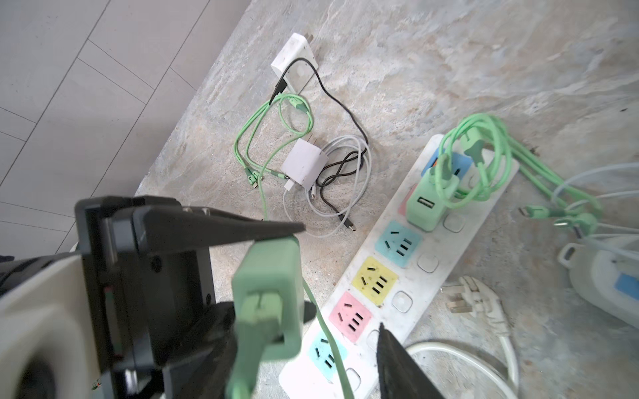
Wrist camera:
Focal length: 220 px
How far from the camera would you say pixel [61, 211] is? (in metres) Number only.
0.501
Which sits in front relative to the camera, pixel [322, 197] or pixel [250, 264]?
pixel [250, 264]
How far from the camera would you say pixel [272, 319] is? (in metres) Number only.
0.081
What distance is pixel [398, 357] from the camera at? (in metres) Number only.
0.073
From the camera, how far is pixel [298, 162]? (in metres) Number only.
0.301
depth of pixel [335, 256]
(in metres) Number only.
0.278
Kindly provide the distance between pixel [335, 256] and pixel [250, 264]. (in metres) Number only.
0.194
